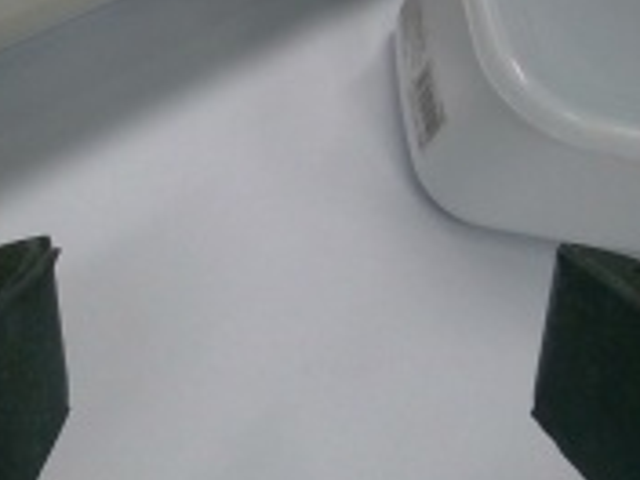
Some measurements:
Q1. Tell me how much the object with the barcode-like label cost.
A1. Can't tell from the photo.

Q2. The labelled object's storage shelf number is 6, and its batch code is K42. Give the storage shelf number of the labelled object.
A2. Its storage shelf number is 6.

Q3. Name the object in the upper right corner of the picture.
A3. It is a white container with rounded corners.

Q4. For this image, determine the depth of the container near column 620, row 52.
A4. It's 0.240 m away.

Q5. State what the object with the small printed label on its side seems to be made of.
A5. Probably plastic.

